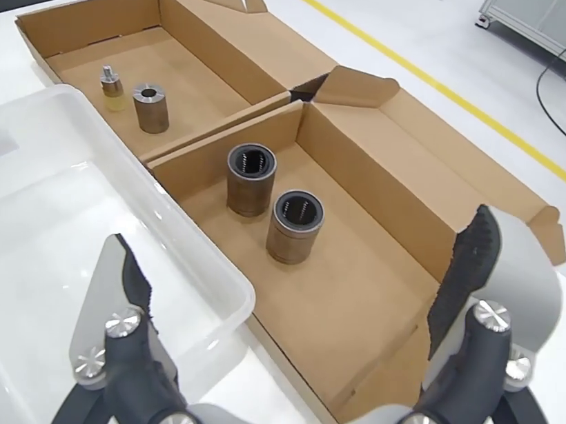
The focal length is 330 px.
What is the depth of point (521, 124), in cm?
181.6
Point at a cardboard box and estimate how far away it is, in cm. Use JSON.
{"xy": [225, 63], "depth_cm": 49.3}
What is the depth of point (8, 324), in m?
0.281
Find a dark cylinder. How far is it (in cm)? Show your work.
Pixel: (250, 162)
Endpoints: (251, 143), (251, 216)
Apparent span = 216 - 143 = 73 px
Physical span: about 8.2 cm
Depth = focal length * physical span / apparent span = 330 * 8.2 / 73 = 37.1 cm
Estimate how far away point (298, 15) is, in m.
1.908
